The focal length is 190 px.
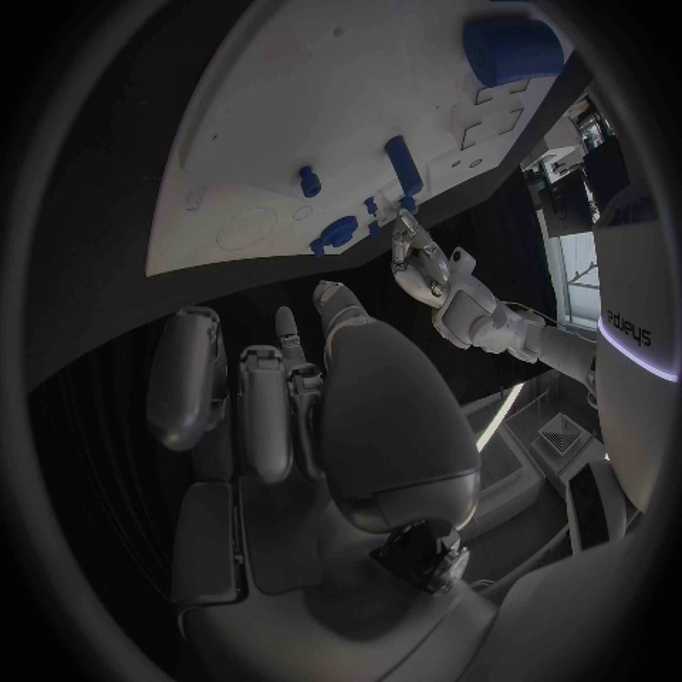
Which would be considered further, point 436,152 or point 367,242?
point 367,242

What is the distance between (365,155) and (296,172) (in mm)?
56

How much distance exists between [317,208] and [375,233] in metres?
0.172

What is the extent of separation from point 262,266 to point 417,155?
0.812 ft

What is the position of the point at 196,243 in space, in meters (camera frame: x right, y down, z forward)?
(-0.124, -0.068, 0.134)

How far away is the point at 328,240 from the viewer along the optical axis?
0.277 metres

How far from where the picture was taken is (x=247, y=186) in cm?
11.4

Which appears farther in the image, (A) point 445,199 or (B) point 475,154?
(A) point 445,199

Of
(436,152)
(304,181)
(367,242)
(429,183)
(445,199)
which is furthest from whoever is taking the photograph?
(367,242)

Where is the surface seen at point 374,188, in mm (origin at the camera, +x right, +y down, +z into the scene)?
(47, -151, 207)

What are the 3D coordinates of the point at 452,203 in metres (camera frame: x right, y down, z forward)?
(0.318, -0.298, 0.417)

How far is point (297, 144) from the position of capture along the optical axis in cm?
8.6

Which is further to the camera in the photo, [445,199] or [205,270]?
[445,199]

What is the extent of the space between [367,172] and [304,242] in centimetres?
15.0

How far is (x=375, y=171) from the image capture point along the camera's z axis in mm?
145

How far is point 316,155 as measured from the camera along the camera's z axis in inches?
3.99

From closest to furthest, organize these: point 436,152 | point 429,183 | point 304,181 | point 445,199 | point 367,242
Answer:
point 304,181 < point 436,152 < point 429,183 < point 445,199 < point 367,242

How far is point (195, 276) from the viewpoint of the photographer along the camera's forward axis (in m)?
0.185

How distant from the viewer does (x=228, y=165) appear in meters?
0.074

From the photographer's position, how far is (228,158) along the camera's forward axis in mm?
70

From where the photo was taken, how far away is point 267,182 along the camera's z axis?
0.104 metres

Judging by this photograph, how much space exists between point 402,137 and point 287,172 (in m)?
0.091

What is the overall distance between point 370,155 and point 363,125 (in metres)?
0.034
